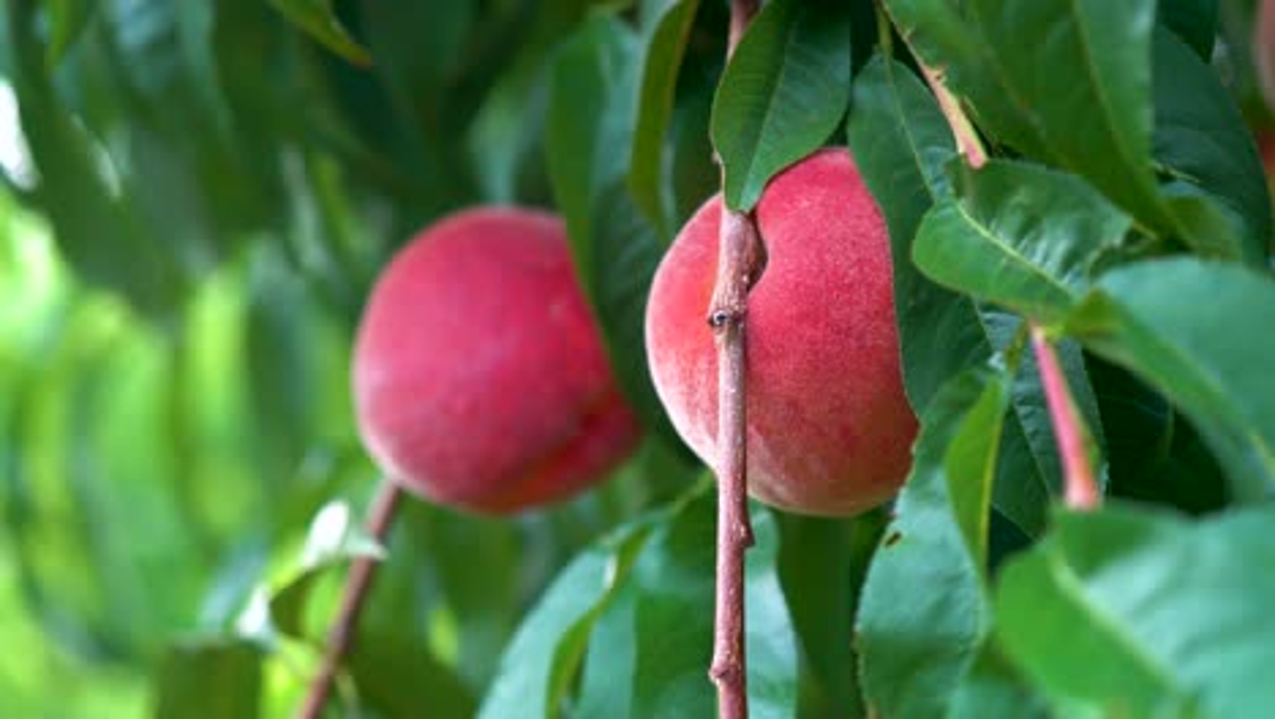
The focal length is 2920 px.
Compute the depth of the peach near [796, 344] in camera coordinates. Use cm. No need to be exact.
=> 59 centimetres
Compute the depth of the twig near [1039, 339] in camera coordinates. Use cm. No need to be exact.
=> 50 centimetres
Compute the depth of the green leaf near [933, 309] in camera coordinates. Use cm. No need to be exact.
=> 56 centimetres
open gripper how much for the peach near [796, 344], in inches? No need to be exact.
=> 3 inches
